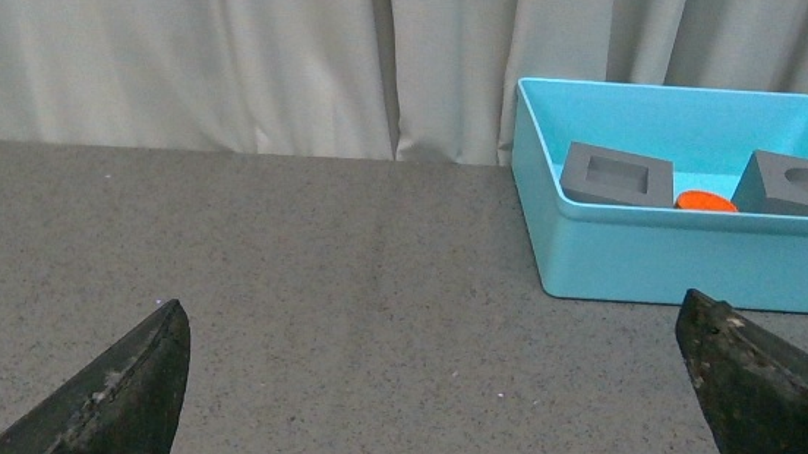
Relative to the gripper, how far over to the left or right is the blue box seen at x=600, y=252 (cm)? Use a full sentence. Centering the tool tip on the blue box seen at x=600, y=252 calls for a sideways translation of 17.0cm to the right.
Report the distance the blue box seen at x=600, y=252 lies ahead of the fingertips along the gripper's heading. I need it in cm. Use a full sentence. The fingertips would come level with the blue box seen at x=600, y=252 after a forward move of 29.6cm.
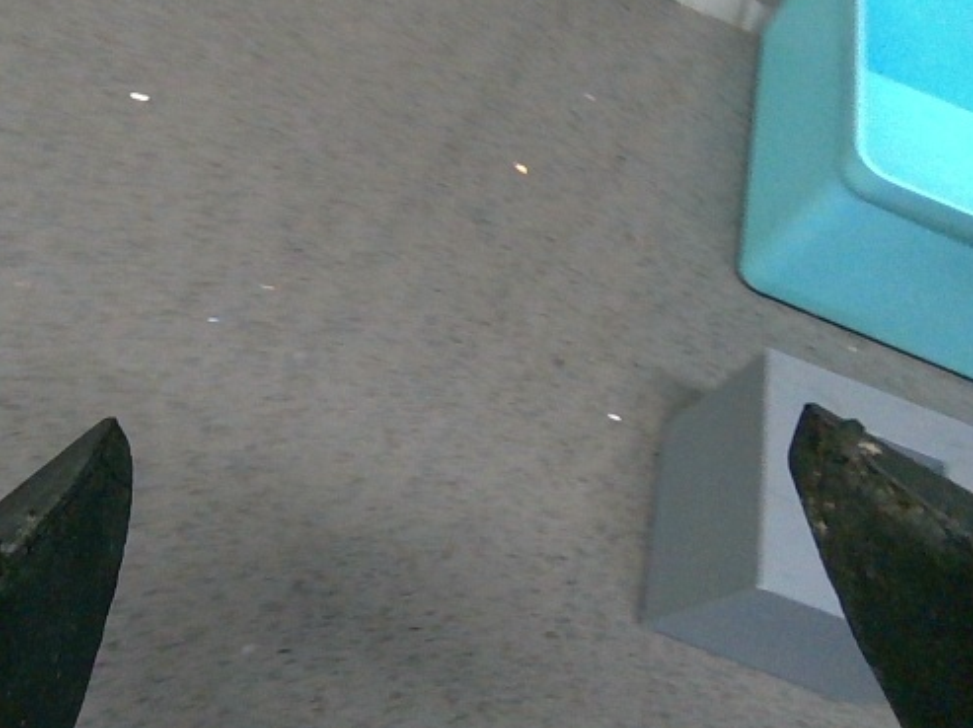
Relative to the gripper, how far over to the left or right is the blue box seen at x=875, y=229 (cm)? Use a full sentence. Centering the tool tip on the blue box seen at x=875, y=229 calls for a sideways translation of 20.7cm to the right.
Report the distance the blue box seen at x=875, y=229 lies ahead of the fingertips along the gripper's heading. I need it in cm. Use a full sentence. The fingertips would come level with the blue box seen at x=875, y=229 after a forward move of 22.9cm.
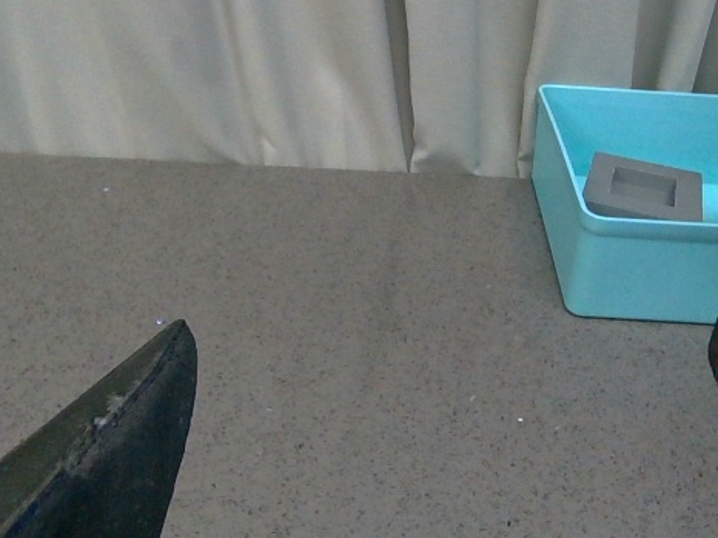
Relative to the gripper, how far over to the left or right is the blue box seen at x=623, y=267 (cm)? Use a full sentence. Centering the tool tip on the blue box seen at x=623, y=267 calls for a sideways translation of 16.4cm to the right.
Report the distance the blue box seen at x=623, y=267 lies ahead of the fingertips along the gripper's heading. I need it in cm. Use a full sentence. The fingertips would come level with the blue box seen at x=623, y=267 after a forward move of 29.6cm.
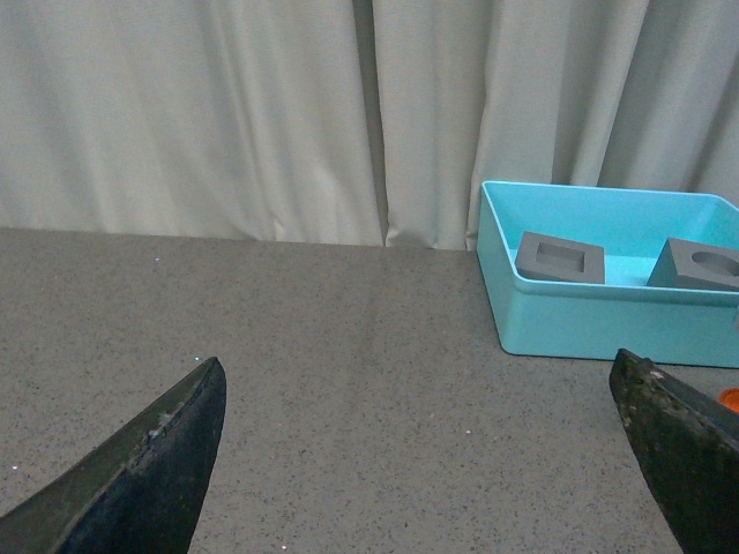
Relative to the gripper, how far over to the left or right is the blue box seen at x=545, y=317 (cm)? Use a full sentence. Centering the tool tip on the blue box seen at x=545, y=317 calls for a sideways translation of 16.4cm to the right.
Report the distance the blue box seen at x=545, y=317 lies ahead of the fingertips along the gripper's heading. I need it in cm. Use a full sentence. The fingertips would come level with the blue box seen at x=545, y=317 after a forward move of 29.5cm.
